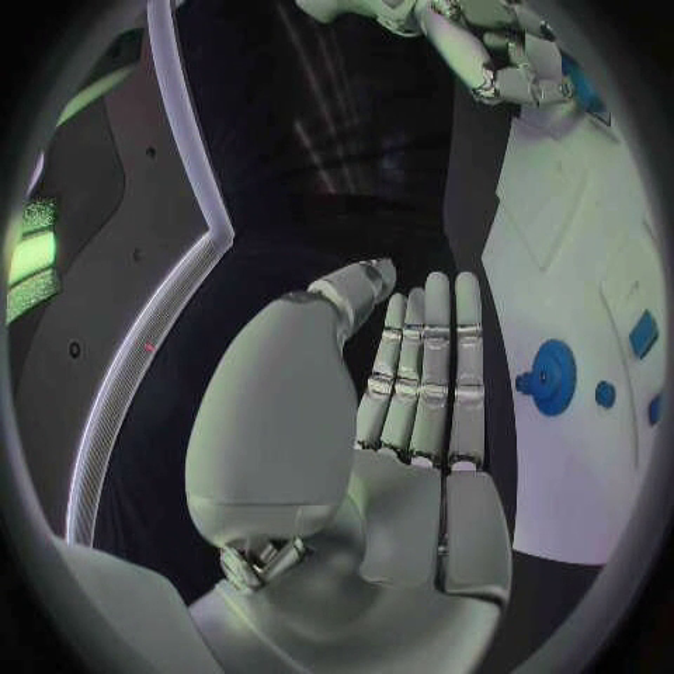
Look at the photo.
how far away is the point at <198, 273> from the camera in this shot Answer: 116.0 centimeters
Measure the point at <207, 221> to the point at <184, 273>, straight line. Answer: 35.4 centimeters
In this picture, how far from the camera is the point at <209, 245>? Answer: 118.8 centimeters
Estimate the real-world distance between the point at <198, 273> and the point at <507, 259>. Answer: 162.7 centimeters
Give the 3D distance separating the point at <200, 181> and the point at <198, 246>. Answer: 39.6 centimeters
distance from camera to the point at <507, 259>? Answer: 20.1 centimeters
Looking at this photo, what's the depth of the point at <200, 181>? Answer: 99.9 centimeters
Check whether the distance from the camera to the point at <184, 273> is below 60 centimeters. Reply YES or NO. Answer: NO
